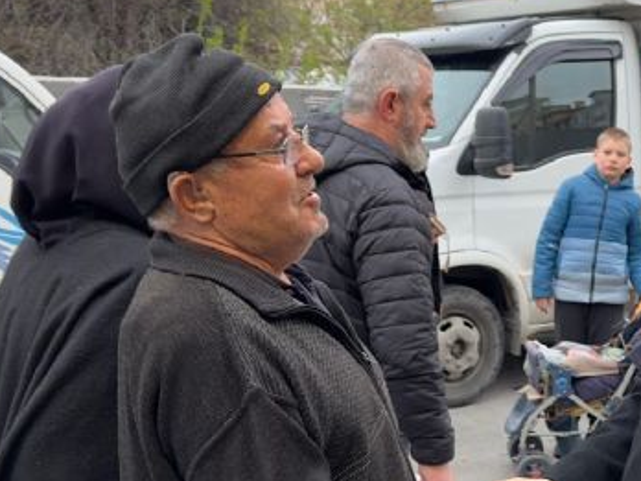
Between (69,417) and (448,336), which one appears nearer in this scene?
(69,417)

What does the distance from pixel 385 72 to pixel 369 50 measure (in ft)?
0.59

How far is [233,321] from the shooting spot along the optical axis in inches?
64.8

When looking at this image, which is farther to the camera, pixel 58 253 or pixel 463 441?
pixel 463 441

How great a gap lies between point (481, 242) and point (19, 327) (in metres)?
5.12

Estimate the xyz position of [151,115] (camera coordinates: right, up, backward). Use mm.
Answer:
(-248, 187, -1768)

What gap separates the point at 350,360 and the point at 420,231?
59.2 inches

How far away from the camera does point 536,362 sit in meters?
5.74

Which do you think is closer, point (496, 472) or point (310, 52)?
point (496, 472)

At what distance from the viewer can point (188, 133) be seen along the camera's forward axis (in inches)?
68.7

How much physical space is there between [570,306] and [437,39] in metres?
2.10

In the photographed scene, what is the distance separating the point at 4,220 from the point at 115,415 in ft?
14.3

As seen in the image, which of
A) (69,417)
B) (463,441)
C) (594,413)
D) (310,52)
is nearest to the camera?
(69,417)

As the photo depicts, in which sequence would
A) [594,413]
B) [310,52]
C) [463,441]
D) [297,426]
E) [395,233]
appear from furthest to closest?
[310,52], [463,441], [594,413], [395,233], [297,426]

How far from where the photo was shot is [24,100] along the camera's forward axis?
642cm

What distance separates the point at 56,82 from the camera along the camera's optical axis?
34.5 ft

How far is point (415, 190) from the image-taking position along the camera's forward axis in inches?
135

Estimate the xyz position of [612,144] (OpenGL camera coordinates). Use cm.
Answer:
(168, 56, -633)

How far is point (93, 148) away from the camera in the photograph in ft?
7.32

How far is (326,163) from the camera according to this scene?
3.41 m

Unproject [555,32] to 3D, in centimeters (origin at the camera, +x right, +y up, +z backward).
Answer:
(153, 136, -723)

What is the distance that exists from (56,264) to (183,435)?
75cm

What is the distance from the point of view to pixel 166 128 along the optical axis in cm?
176
